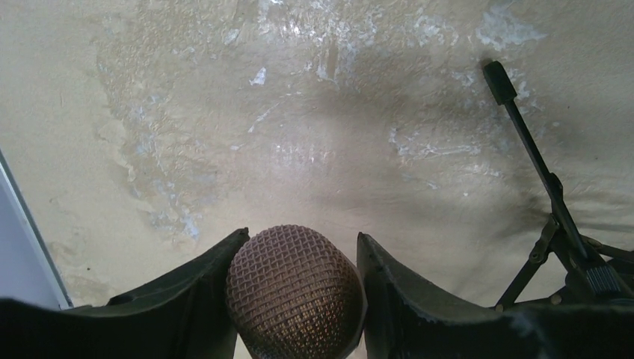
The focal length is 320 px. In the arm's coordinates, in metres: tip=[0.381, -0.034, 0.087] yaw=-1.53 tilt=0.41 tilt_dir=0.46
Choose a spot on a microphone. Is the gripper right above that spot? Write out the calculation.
Microphone: at (296, 293)
Spot straight below the gripper: (304, 234)
Gap right in the picture ≈ 0.008 m (measured parallel to the ground, though from here the point appears left of the landing spot)
Gap up in the picture ≈ 0.013 m (measured parallel to the ground, though from here the point appears below the landing spot)
Picture right, in the arm's axes = (cos(yaw), sin(yaw)) = (cos(-1.53), sin(-1.53)) = (0.041, -0.999)
Picture up, in the arm's axes = (-sin(yaw), cos(yaw)) = (0.999, 0.041)
Move = gap right × picture right + gap up × picture up = 0.008 × (0.041, -0.999) + 0.013 × (0.999, 0.041) = (0.013, -0.007) m
Goal = tip + move = (0.381, -0.034) + (0.013, -0.007) = (0.394, -0.041) m
Length of the move = √(0.013² + (-0.007)²) = 0.015 m
Lined up (within 0.02 m)? 0.015 < 0.02, so yes
